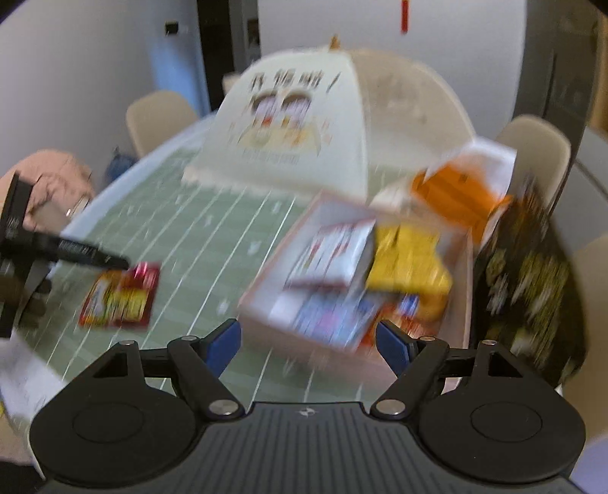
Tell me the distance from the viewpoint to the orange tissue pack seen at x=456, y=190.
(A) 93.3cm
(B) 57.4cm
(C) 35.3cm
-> (C) 35.3cm
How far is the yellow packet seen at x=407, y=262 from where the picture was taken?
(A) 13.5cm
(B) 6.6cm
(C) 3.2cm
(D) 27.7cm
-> (D) 27.7cm
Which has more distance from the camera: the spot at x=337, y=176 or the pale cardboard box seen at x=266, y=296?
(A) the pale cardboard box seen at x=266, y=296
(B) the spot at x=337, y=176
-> (B) the spot at x=337, y=176
